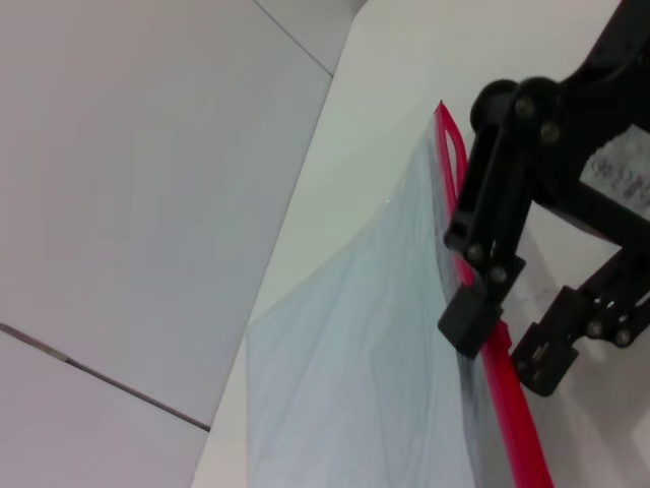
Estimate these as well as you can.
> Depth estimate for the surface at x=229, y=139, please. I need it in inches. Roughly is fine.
~20 in
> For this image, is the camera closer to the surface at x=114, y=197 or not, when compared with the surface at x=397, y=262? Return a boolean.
False
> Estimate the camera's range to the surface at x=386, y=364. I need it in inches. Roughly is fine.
~13 in
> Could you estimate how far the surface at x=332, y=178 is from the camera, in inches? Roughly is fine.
~20 in
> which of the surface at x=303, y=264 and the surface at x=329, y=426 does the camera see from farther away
The surface at x=303, y=264
